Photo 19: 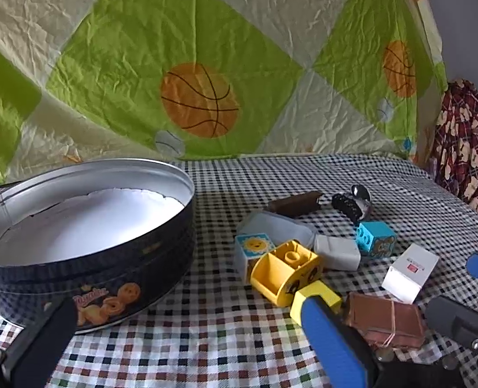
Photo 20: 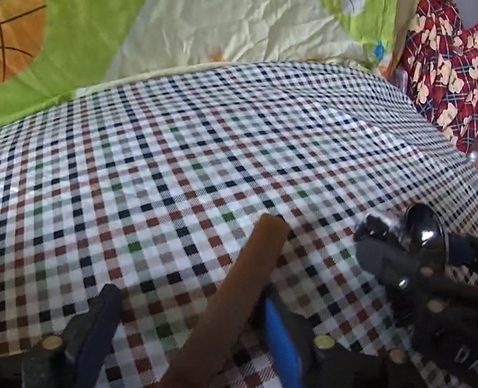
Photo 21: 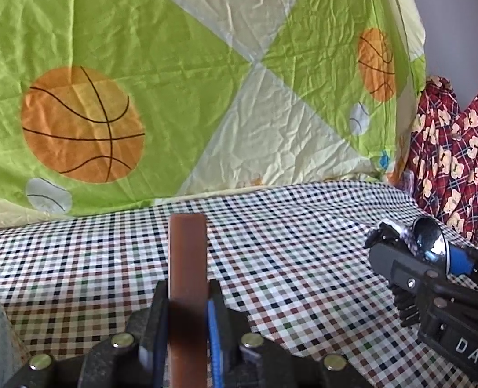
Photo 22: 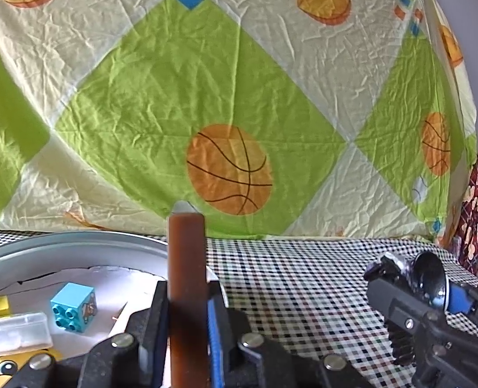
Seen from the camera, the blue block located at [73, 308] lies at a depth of 7.5 inches.
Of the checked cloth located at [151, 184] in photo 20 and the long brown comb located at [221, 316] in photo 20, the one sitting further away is the checked cloth.
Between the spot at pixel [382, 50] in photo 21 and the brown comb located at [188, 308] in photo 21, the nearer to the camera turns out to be the brown comb located at [188, 308] in photo 21.
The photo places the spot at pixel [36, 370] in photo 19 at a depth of 2.1 inches.
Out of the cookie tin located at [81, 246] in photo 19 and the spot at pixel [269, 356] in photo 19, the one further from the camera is the cookie tin located at [81, 246] in photo 19.
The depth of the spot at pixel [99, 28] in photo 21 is 9.5 inches.
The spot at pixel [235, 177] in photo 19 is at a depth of 19.2 inches.
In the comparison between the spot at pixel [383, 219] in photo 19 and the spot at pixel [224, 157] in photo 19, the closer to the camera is the spot at pixel [383, 219] in photo 19.
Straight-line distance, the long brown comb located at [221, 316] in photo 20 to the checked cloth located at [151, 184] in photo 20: 4.0 inches.
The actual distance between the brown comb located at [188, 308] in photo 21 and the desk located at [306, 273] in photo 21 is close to 7.7 inches.
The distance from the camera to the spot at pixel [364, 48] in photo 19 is 21.6 inches.
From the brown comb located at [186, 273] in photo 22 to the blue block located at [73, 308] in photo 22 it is 6.5 inches.
